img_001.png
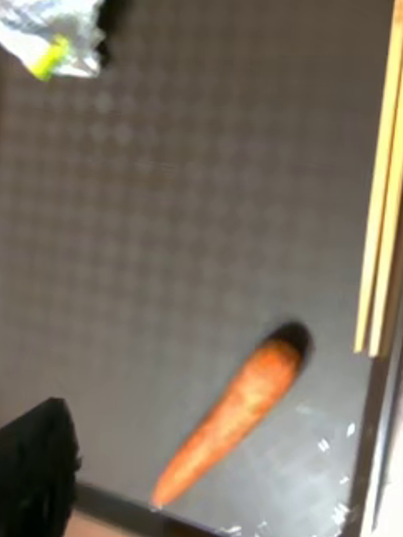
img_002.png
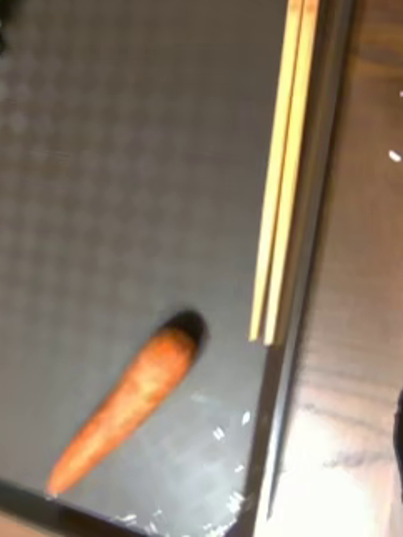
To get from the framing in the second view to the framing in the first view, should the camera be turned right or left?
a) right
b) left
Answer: b
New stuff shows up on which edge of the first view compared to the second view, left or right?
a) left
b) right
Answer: a
